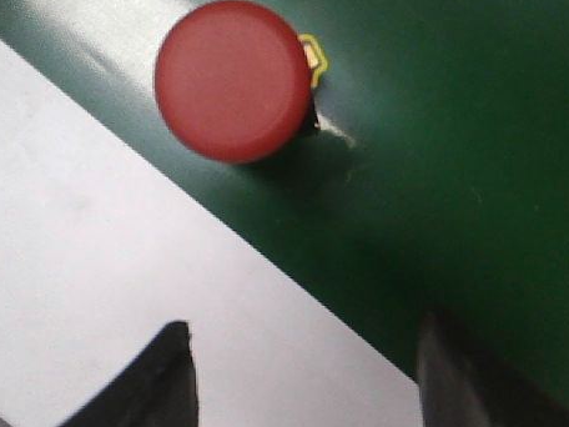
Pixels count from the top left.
Report the depth value at the point at (x=207, y=216).
[a] 0.172 m
[b] 0.294 m
[b] 0.294 m
i need the depth for the point at (x=451, y=252)
[a] 0.026 m
[b] 0.108 m
[c] 0.052 m
[d] 0.222 m
[d] 0.222 m
Depth to the point at (x=25, y=331), please.
[a] 0.155 m
[b] 0.300 m
[b] 0.300 m
